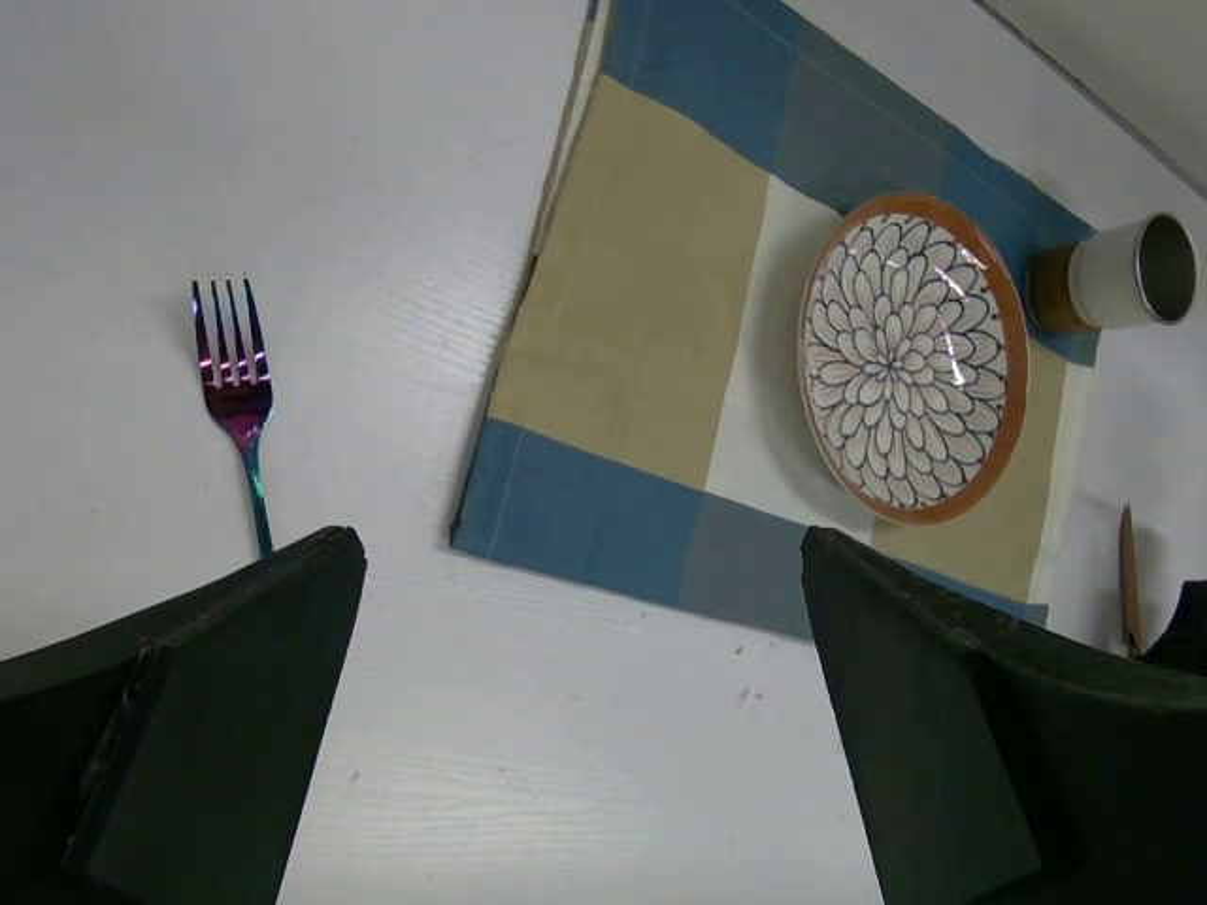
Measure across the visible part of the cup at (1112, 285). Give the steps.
Actual size ≈ 6.6 cm
Edges: (1107, 231), (1116, 327)
Size in the image = √((1116 − 1107)² + (327 − 231)²) = 96 px
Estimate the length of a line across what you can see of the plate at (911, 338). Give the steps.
Actual size ≈ 20.4 cm
Edges: (912, 195), (912, 523)
Size in the image = 523 − 195 = 328 px
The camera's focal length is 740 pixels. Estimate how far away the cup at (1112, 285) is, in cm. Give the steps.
Depth = focal length × actual size / size in the image = 740 × 6.6 / 96 = 50.9 cm
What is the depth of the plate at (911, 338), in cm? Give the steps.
Depth = focal length × actual size / size in the image = 740 × 20.4 / 328 = 46.0 cm
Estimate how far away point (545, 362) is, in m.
0.372
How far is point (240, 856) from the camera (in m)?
0.102
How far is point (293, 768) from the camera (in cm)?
11.8
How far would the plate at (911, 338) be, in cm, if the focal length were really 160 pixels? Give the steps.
Depth = focal length × actual size / size in the image = 160 × 20.4 / 328 = 10.0 cm
